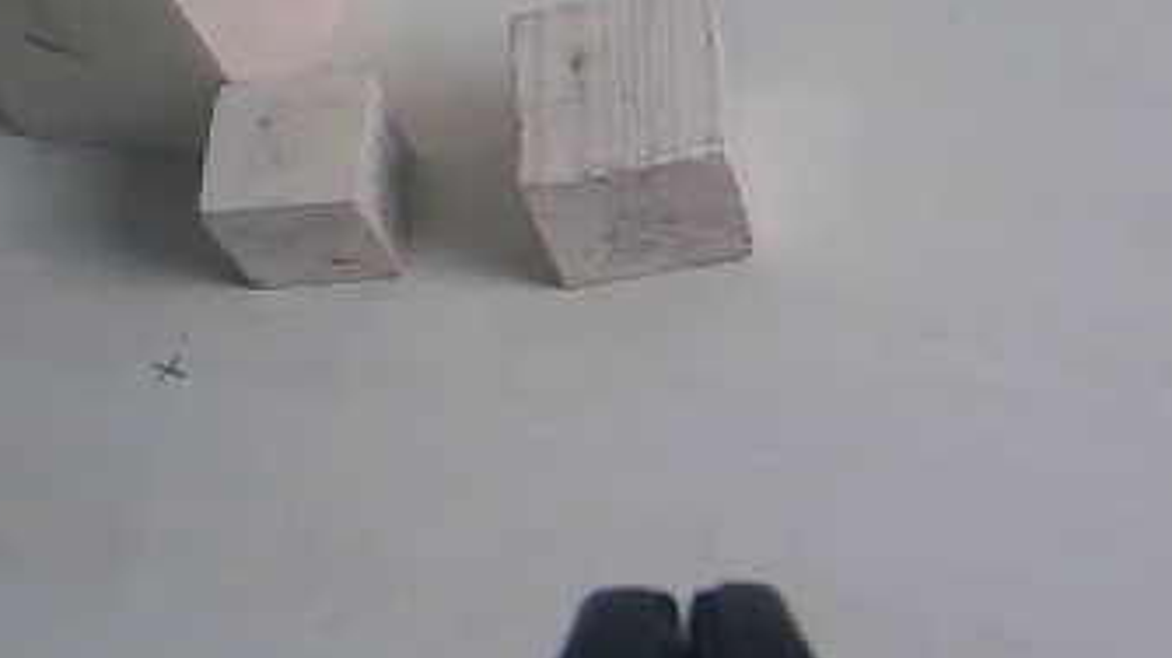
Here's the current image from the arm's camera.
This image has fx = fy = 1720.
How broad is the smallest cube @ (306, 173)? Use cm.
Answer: My estimate is 5.3cm.
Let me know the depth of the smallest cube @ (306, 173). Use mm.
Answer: I'd say 415mm.
